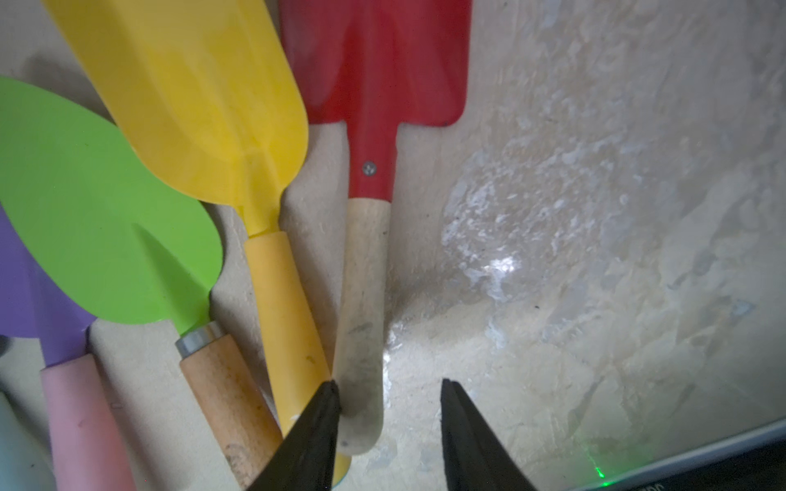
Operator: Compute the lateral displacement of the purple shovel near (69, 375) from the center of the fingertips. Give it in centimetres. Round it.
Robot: left by 15 centimetres
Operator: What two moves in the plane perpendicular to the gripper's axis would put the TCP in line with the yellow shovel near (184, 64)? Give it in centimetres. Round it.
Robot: left by 7 centimetres, up by 10 centimetres
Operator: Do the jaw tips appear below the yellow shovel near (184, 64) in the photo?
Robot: yes
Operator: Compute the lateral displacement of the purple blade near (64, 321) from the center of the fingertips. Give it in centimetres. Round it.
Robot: left by 16 centimetres
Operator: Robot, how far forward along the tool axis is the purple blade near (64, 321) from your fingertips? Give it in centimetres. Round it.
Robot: 4 centimetres
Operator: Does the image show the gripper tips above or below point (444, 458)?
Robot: above
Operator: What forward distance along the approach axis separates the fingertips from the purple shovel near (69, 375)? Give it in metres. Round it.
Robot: 0.03 metres
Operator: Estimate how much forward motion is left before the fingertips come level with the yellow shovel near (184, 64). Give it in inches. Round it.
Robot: 2 inches
